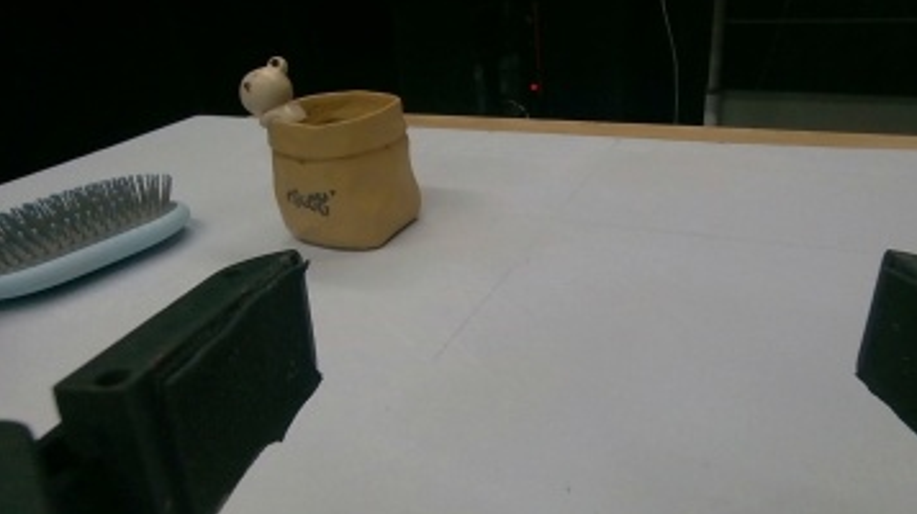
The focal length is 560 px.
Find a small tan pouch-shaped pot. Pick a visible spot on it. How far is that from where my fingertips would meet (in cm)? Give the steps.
Where the fingertips would meet: pixel (582, 286), depth ≈ 11.2 cm
Small tan pouch-shaped pot: pixel (342, 170), depth ≈ 30.2 cm
Ahead = object depth − fingertip depth = 30.2 − 11.2 = 19.0 cm
Right of the fingertips ≈ -11.5 cm
Down from the fingertips ≈ -5.2 cm
Distance = √(ahead² + right² + down²) = √(19.0² + (-11.5)² + (-5.2)²) = 22.8 cm
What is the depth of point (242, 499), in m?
0.18
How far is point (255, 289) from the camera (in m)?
0.07
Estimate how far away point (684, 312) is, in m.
0.25
